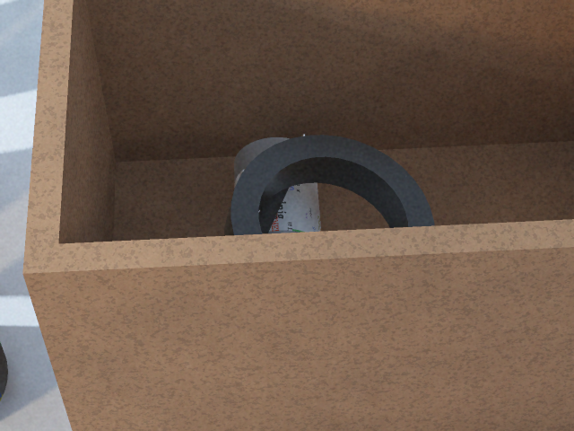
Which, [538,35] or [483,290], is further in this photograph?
[538,35]

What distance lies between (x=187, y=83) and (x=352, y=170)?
10.8 centimetres

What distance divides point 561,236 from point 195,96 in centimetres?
26.2

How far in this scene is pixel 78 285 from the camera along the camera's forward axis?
1.724ft

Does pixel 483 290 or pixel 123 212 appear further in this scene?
pixel 123 212

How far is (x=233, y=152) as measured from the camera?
75.9 cm

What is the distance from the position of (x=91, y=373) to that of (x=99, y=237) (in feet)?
0.323

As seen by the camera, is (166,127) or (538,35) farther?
(166,127)

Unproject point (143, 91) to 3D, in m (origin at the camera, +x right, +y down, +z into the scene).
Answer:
(-0.079, -0.068, 0.711)

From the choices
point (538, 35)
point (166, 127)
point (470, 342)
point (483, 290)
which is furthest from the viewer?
point (166, 127)

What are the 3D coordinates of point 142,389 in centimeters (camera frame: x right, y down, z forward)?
(-6.7, 8.0, 59.9)

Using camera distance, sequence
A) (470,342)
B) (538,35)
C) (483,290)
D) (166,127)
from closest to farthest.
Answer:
1. (483,290)
2. (470,342)
3. (538,35)
4. (166,127)

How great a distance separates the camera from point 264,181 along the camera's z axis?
646mm

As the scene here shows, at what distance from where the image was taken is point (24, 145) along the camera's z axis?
0.772m

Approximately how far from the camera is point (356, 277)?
1.744 feet

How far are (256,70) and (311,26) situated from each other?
44 millimetres

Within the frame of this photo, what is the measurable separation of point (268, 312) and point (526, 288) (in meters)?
0.109

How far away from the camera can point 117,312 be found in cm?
54.3

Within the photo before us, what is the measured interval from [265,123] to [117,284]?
0.235 m

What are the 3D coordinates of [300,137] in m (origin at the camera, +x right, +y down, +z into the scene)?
(0.007, -0.040, 0.665)

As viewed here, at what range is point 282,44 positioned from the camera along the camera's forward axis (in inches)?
27.05

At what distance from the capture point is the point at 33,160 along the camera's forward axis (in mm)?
549

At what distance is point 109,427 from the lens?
2.063 feet
